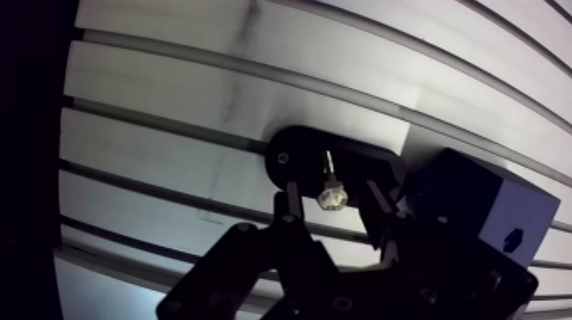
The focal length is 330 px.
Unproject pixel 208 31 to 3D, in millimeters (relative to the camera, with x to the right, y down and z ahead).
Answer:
(-42, -84, 193)

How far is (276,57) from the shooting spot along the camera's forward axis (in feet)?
0.659

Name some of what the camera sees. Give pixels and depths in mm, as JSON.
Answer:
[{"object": "black oval holder", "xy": [294, 157], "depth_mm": 211}]

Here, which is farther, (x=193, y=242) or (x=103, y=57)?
(x=193, y=242)

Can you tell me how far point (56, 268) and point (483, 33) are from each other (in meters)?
0.399

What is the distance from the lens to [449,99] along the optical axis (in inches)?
8.36

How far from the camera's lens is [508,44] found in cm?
19.9

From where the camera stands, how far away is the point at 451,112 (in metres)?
0.215

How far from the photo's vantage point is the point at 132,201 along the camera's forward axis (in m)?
0.227

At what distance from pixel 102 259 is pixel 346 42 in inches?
9.93

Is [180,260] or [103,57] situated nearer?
[103,57]

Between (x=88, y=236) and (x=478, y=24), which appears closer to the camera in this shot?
(x=478, y=24)

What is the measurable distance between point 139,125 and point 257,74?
0.289 ft

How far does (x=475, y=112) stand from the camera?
216 millimetres

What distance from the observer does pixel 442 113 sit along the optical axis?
0.216 meters

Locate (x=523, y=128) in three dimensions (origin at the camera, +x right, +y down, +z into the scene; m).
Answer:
(0.217, -0.030, 0.222)

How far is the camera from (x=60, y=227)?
9.12 inches

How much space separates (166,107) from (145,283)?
0.142 m
